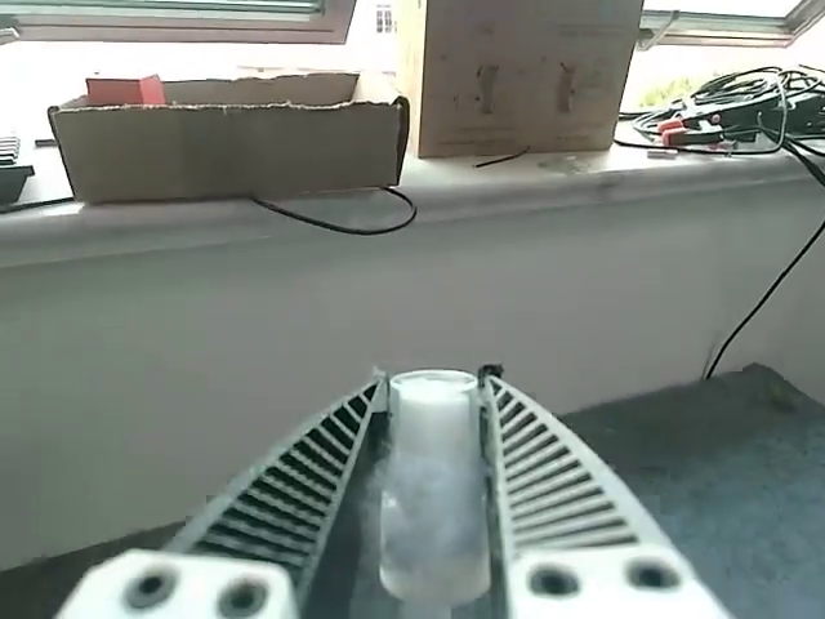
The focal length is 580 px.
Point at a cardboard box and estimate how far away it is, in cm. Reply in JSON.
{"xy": [285, 136], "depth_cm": 31.9}
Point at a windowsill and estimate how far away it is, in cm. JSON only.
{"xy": [447, 190], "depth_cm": 39.8}
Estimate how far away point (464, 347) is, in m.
0.500
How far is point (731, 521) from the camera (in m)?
0.477
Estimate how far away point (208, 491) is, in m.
0.452
